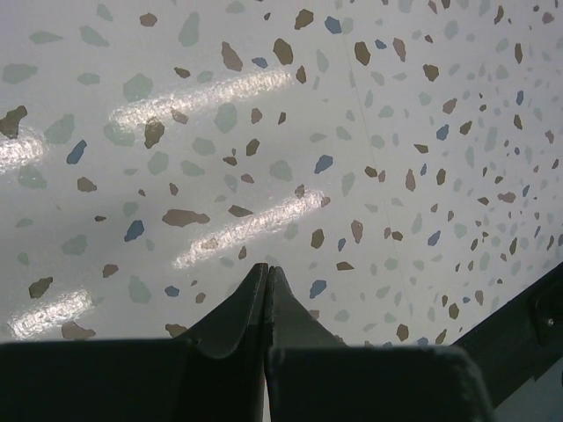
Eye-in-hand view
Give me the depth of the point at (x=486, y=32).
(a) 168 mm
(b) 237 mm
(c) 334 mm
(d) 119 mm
(c) 334 mm
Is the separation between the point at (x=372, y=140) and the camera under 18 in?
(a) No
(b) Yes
(b) Yes
